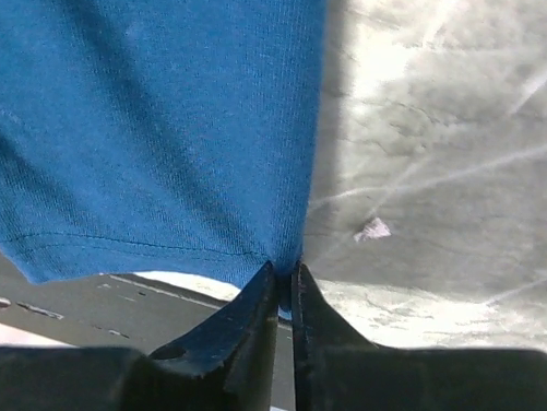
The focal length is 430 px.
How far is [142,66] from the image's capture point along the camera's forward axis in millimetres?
105

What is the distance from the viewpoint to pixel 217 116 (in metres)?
0.109

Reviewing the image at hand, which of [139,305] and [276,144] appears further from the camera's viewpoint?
[139,305]

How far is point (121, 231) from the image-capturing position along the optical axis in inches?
5.93

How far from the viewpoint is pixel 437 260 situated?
124 mm

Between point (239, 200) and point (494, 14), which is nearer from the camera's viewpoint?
point (494, 14)

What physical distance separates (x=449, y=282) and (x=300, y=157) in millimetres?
64

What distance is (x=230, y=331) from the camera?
87 millimetres

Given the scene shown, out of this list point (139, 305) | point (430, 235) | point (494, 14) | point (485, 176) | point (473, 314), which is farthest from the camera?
point (139, 305)

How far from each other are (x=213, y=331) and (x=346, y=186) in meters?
0.051

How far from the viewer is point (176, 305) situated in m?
0.201

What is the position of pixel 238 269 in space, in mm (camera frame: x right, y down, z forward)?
(-12, 22, 150)

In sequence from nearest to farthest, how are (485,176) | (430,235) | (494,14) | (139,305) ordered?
1. (494,14)
2. (485,176)
3. (430,235)
4. (139,305)

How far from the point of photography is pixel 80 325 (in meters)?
0.253

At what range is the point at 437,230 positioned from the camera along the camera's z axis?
0.377 feet

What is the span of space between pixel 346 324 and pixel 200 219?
0.205 feet

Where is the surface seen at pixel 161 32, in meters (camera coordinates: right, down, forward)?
(-0.025, -0.038, 0.097)

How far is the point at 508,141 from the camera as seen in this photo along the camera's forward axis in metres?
0.089

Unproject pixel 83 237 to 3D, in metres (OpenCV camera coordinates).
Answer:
(-0.068, 0.012, 0.157)

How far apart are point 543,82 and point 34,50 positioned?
0.373 ft

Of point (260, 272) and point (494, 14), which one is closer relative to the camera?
point (494, 14)

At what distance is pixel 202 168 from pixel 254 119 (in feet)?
0.085
